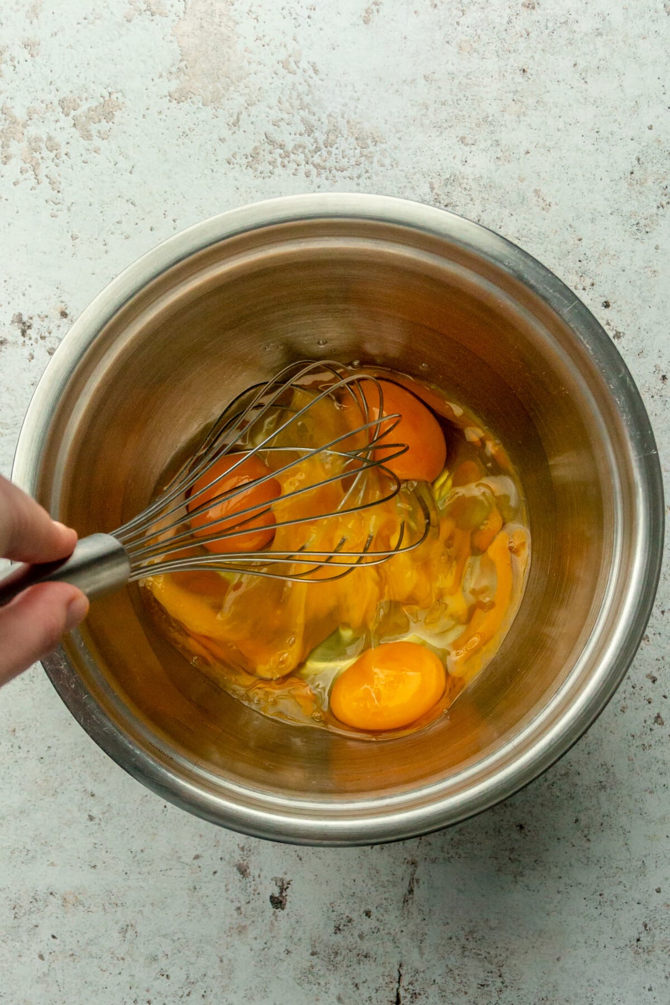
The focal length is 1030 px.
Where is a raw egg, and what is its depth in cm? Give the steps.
Position in the image: (388, 687)
Edges: (330, 709), (442, 665)
Size in pixels = √((442 - 330)² + (709 - 665)²) = 120 px
Real size ≈ 4.0 cm
Distance = focal length × real size / size in pixels = 1030 × 4.0 / 120 = 34.3 cm
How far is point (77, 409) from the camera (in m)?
0.306
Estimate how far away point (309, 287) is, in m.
0.326
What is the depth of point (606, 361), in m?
0.292
